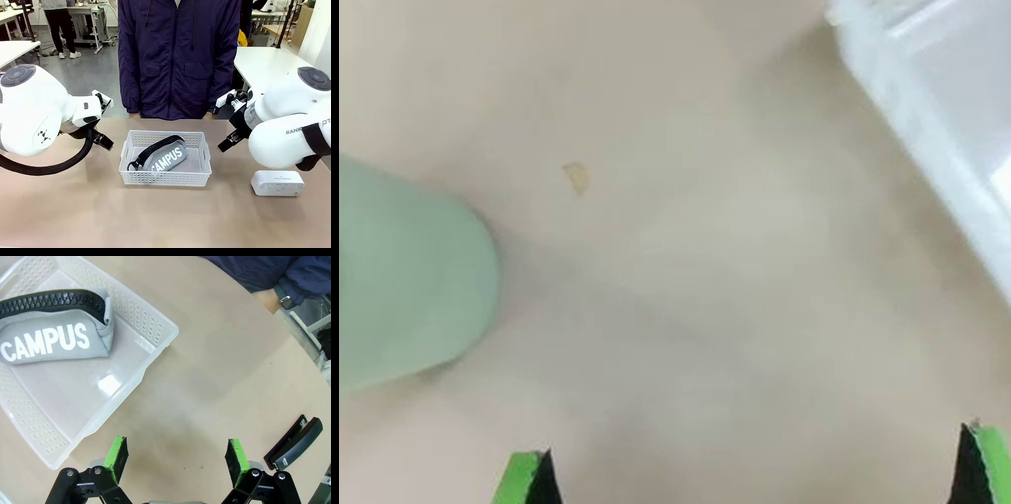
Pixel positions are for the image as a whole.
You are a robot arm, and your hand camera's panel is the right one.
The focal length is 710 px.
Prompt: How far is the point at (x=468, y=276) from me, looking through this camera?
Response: The distance between the lens and the point at (x=468, y=276) is 23.8cm.

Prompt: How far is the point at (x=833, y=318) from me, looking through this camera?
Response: The distance between the lens and the point at (x=833, y=318) is 24.1cm.

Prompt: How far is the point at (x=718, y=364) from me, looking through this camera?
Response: The distance between the lens and the point at (x=718, y=364) is 24.7cm.

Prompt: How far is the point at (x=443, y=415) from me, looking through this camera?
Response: The distance between the lens and the point at (x=443, y=415) is 26.4cm.

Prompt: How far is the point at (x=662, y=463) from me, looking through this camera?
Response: The distance between the lens and the point at (x=662, y=463) is 24.7cm.

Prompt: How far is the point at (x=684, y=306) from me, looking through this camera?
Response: The distance between the lens and the point at (x=684, y=306) is 25.2cm.

